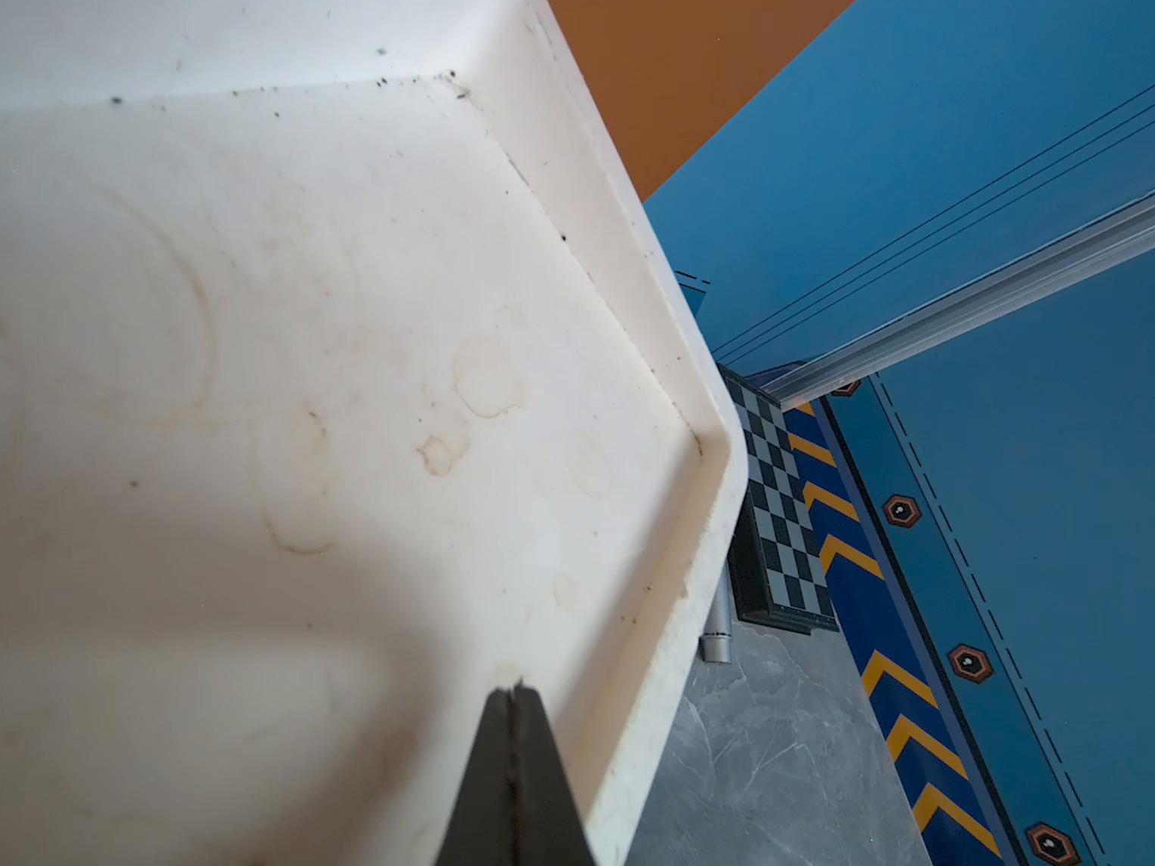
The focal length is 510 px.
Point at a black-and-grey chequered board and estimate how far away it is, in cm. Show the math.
Position in the image: (776, 488)
Edges: (749, 386), (807, 624)
Apparent size = sqrt((807 - 749)^2 + (624 - 386)^2) = 245 px
Actual size ≈ 31.4 cm
Distance = focal length * actual size / apparent size = 510 * 31.4 / 245 = 65.4 cm
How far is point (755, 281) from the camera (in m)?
0.54
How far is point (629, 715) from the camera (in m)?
0.13
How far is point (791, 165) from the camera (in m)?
0.39
